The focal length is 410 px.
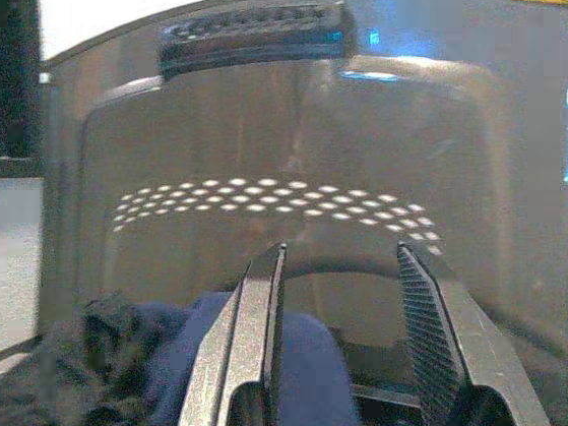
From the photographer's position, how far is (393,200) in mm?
285

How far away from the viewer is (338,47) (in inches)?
11.25

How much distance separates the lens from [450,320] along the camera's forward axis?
7.8cm

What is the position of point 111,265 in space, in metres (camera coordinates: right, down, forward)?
(-0.161, 0.049, 0.391)

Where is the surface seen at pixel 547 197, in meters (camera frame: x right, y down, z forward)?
(0.163, -0.009, 0.247)

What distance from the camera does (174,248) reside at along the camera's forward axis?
1.186ft

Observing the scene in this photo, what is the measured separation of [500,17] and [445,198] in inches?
4.71

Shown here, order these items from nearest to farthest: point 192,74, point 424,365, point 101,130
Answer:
1. point 424,365
2. point 192,74
3. point 101,130

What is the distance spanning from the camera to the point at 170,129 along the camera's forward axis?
0.350 m

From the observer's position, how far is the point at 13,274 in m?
0.552

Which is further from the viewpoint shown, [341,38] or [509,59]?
[341,38]

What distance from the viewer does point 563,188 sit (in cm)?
24.3

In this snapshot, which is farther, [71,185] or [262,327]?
[71,185]

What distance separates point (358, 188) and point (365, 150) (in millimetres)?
27

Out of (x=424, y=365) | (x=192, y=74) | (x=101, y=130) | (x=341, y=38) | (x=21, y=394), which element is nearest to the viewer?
(x=424, y=365)

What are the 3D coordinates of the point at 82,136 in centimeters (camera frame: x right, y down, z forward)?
(-19.1, -7.3, 39.5)

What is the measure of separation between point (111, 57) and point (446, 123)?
0.296 m

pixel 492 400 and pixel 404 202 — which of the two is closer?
pixel 492 400

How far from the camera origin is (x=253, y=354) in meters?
0.072

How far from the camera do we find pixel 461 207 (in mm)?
268

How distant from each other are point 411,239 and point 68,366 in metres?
0.215

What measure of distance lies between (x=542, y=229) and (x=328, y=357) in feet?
0.526

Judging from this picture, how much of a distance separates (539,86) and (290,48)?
0.552ft
